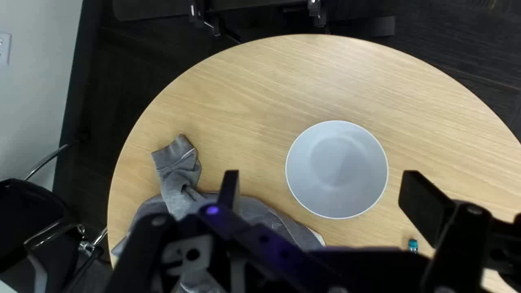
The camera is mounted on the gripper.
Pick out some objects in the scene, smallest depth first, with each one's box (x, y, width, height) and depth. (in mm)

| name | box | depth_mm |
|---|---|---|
| white bowl | [285, 120, 103, 99] | 562 |
| black chair | [0, 142, 107, 151] | 1005 |
| white power outlet | [0, 32, 11, 33] | 1047 |

